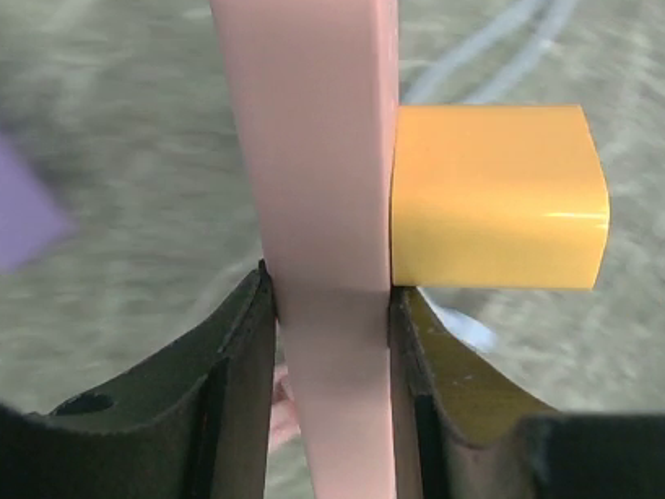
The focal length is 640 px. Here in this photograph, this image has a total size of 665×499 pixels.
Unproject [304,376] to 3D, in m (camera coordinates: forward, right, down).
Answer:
(0.155, -0.006, 0.030)

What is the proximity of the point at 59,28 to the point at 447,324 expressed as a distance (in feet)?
0.887

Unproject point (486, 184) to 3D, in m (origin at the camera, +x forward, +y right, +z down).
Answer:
(0.125, 0.031, -0.013)

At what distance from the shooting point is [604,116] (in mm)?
445

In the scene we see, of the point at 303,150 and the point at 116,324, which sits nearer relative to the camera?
the point at 303,150

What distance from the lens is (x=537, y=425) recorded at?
33 millimetres

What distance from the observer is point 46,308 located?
0.308m

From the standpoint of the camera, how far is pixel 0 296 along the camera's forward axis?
0.975 feet

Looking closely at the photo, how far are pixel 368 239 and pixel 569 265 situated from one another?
0.042 metres

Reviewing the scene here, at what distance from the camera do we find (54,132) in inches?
11.20

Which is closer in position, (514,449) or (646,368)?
(514,449)

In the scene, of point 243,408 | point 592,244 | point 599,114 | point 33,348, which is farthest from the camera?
point 599,114

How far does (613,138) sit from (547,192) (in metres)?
0.381

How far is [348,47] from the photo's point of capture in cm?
10.2

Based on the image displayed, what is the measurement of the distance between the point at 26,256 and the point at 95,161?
0.064 metres

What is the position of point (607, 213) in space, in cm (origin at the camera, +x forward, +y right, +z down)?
(12.2, 5.4, -0.7)

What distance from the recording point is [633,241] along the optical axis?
50.6cm

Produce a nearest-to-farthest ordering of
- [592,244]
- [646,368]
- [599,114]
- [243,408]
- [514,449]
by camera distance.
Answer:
1. [514,449]
2. [243,408]
3. [592,244]
4. [599,114]
5. [646,368]

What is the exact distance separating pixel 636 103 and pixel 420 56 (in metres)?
0.203

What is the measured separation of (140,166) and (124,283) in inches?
2.34

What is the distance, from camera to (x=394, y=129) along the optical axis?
0.137 m

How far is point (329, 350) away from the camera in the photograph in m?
0.149

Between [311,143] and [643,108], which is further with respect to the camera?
[643,108]
